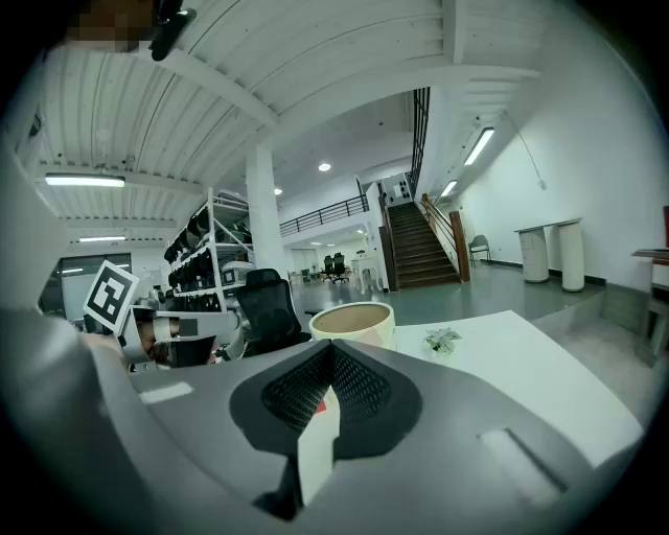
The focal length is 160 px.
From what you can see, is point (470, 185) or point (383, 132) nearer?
point (470, 185)

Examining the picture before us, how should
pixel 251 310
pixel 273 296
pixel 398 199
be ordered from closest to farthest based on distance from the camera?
1. pixel 251 310
2. pixel 273 296
3. pixel 398 199

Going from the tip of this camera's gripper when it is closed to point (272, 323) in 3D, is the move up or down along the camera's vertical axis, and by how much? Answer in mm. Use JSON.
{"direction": "down", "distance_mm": 469}

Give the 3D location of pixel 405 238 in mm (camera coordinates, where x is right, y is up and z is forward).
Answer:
(1838, 626, 3824)

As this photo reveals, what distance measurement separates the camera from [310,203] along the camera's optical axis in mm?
7002

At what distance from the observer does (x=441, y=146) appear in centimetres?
194.1

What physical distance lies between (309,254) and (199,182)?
522.3cm

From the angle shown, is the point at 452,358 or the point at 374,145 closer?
the point at 452,358

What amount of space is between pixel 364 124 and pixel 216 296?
6149 mm

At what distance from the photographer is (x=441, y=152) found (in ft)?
6.868

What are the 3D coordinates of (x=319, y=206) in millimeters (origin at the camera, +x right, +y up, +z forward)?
(-626, 2573, 6911)

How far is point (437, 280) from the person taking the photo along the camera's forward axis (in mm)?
2540

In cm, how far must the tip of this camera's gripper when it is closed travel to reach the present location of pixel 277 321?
137.1

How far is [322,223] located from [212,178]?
197.91 inches

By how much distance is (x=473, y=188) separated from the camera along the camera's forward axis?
2662 millimetres

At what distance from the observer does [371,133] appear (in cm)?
465.9

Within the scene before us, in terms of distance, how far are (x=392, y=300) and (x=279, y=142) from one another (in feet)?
8.832

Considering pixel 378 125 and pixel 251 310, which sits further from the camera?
pixel 378 125

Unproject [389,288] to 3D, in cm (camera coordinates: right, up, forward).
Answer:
(101.9, -46.7, 276.2)

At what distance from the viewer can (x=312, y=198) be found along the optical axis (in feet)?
22.893

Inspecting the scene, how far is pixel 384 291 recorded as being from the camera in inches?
111.71

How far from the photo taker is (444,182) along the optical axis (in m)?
3.363

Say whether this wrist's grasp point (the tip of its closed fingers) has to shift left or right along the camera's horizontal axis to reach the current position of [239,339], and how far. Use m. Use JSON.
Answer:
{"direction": "left", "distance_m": 0.664}

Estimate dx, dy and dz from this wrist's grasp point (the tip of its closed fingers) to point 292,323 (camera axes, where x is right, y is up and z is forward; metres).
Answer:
(-0.366, -0.495, 1.257)

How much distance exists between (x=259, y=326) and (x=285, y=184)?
704.1 centimetres

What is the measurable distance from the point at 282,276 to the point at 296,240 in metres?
5.663

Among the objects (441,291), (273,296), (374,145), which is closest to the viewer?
(273,296)
